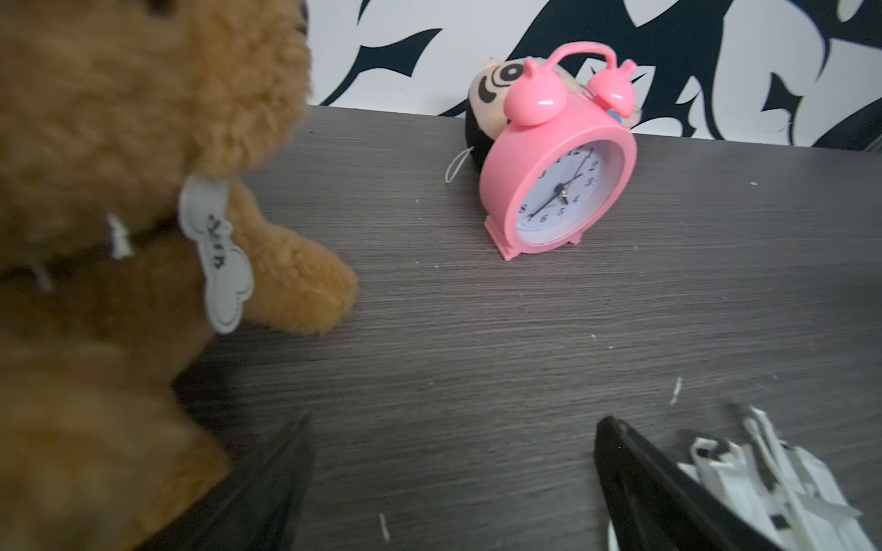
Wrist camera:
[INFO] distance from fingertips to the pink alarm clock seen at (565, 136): 15.6 cm
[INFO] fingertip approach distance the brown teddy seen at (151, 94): 1.0 cm
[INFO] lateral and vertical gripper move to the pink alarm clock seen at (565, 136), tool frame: 6.5 cm to the right, 7.0 cm up
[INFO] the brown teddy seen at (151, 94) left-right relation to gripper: Left
